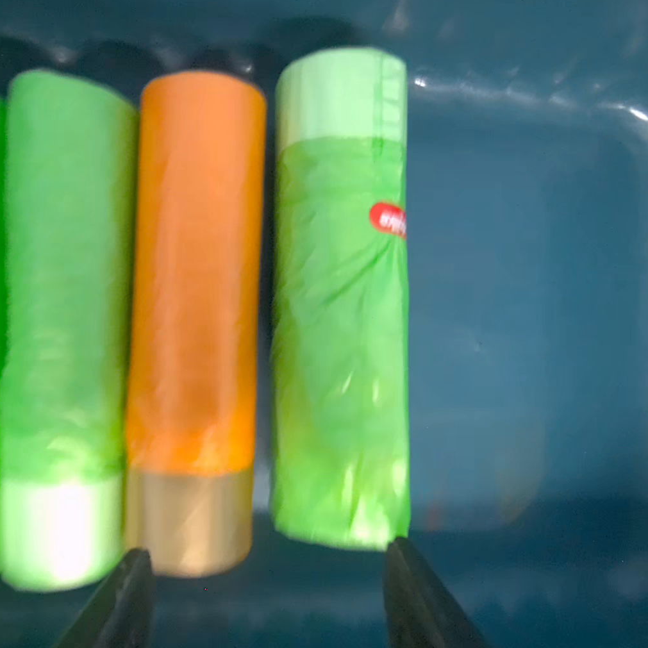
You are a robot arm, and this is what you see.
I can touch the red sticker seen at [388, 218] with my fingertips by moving 1.6 in right, 1.9 in up and 2.8 in forward.
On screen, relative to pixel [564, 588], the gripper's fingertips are higher.
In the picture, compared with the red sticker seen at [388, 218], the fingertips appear lower.
